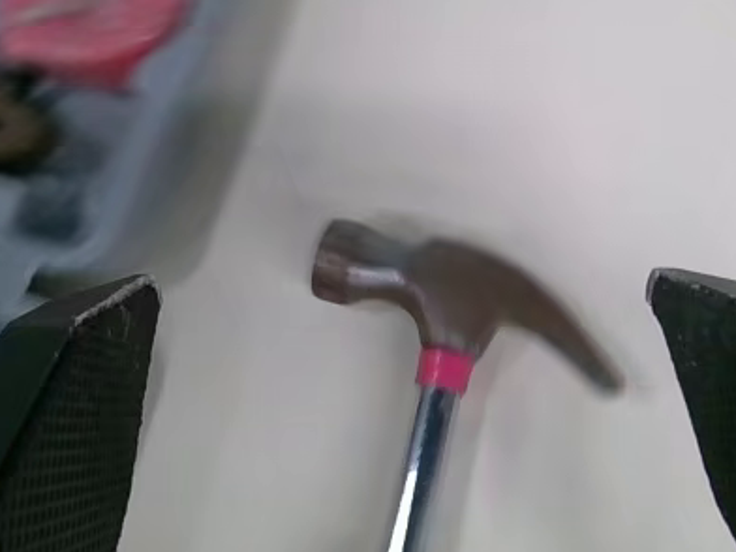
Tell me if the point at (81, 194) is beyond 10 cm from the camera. yes
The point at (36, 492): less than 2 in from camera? no
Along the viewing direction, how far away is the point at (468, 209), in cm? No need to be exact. About 19 cm from the camera.
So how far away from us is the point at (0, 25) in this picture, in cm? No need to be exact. Around 20 cm.
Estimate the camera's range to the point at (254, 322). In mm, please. Its depth is about 185 mm.
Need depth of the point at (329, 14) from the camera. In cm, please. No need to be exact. 20 cm or so.
